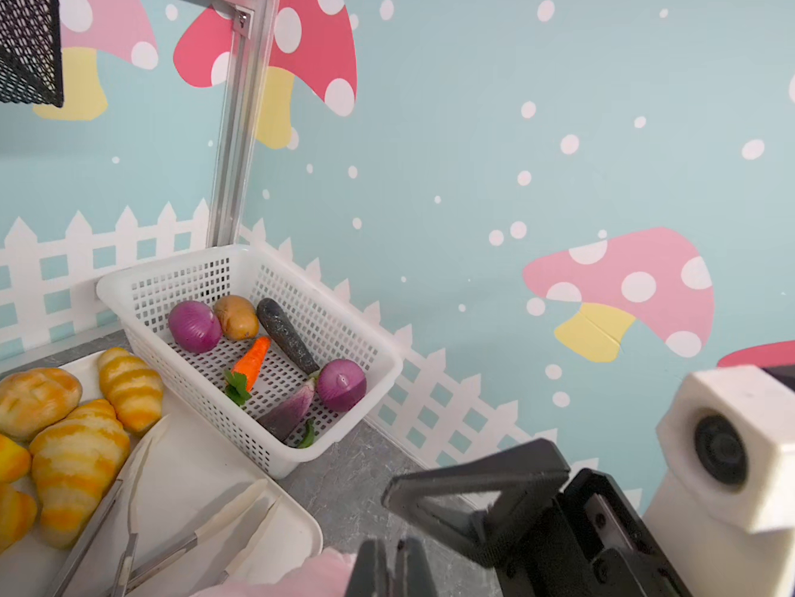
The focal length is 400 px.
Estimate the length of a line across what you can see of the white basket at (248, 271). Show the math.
Physical span ~ 26.4 cm
Edges: (186, 402), (300, 269)
Apparent span = sqrt((300 - 186)**2 + (402 - 269)**2) = 175 px
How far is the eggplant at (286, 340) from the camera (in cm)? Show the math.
Physical span ~ 13.5 cm
Edges: (261, 300), (309, 375)
Apparent span = sqrt((309 - 261)**2 + (375 - 300)**2) = 89 px
Distance = focal length * physical span / apparent span = 400 * 13.5 / 89 = 60.7 cm
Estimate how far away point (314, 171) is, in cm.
58.5
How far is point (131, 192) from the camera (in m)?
0.538
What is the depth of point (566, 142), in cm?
42.4
